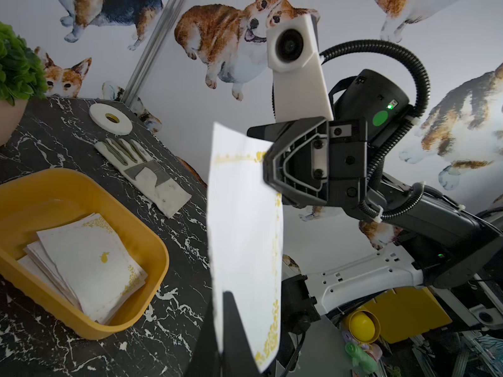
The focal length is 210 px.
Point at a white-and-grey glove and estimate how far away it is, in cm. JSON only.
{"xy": [125, 155], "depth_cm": 55.8}
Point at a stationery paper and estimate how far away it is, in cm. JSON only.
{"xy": [236, 263], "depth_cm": 9.3}
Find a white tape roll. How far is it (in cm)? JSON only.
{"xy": [108, 117], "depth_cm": 63.4}
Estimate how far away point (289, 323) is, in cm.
42.0
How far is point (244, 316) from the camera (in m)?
0.096
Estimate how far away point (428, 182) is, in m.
0.568
